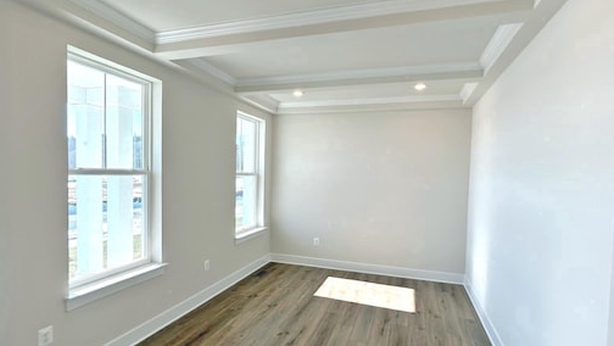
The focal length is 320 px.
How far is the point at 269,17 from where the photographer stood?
7.18 feet

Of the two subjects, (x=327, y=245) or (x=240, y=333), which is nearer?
(x=240, y=333)

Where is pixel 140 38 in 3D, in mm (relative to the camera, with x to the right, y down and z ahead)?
(-1224, -985, 2398)

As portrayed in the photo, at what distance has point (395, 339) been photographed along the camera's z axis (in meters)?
2.74

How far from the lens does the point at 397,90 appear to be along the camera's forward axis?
3.90 metres

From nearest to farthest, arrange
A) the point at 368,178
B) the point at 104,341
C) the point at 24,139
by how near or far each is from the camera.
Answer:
the point at 24,139
the point at 104,341
the point at 368,178

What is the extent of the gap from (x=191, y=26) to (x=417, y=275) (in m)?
3.99

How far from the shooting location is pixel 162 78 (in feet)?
9.19

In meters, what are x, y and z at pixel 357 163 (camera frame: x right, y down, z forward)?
(0.74, -0.12, 4.65)

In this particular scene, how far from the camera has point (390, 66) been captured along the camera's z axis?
3.09m

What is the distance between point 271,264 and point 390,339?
2509 millimetres

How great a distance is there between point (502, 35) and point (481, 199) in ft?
5.72

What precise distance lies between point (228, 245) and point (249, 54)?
222cm

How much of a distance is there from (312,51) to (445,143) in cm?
244

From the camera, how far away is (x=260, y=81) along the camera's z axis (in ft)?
11.8

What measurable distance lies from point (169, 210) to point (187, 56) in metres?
1.34

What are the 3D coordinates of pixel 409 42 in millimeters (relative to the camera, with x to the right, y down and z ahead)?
(789, -998, 2487)

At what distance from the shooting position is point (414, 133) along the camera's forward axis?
4.39 meters

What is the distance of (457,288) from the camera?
4036 mm

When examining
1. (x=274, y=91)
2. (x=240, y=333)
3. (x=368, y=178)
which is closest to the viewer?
(x=240, y=333)

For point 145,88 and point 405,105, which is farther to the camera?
point 405,105

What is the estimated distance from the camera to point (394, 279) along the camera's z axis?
4.32 m
